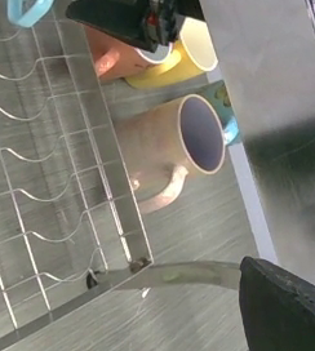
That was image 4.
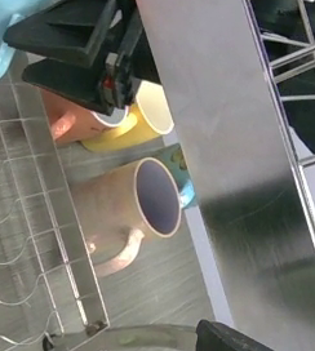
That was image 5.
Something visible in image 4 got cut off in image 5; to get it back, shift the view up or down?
Down
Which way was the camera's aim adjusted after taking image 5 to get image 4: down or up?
Down
